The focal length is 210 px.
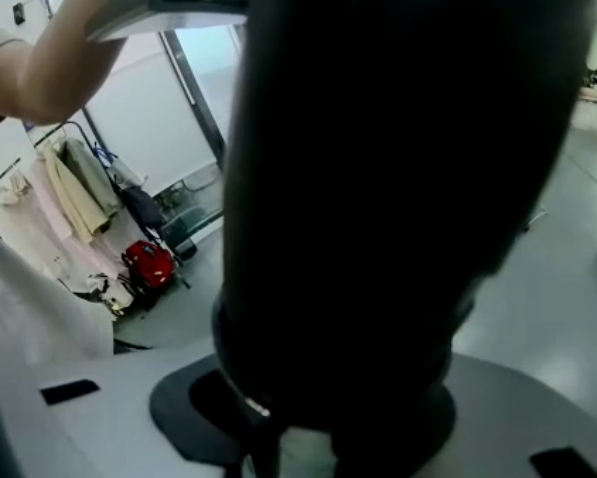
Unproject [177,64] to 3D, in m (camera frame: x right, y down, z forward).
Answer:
(-1.186, -1.658, 1.531)

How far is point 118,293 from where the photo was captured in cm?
140.1

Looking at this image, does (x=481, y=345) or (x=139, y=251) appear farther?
(x=139, y=251)

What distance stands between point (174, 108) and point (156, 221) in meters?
1.201

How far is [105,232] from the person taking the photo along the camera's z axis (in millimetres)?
1466

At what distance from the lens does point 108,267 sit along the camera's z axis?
1.294m

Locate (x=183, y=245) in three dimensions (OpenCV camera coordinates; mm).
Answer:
(-1238, 80, 2159)

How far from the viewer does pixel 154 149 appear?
5.784 feet

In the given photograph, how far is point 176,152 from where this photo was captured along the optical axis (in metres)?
1.890

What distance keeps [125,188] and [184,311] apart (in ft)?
3.333

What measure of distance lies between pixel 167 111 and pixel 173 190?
802 millimetres

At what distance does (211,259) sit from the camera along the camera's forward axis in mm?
1895

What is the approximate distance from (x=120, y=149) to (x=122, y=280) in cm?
120.0

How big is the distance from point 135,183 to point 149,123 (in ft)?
2.543

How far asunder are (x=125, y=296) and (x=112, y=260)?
298 mm

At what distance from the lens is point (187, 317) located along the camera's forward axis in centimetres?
139.6

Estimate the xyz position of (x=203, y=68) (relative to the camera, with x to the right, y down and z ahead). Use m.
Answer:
(-0.988, -1.712, 1.701)

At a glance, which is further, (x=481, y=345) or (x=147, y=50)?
(x=147, y=50)

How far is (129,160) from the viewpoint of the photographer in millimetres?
1650

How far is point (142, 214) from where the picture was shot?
4.434 feet
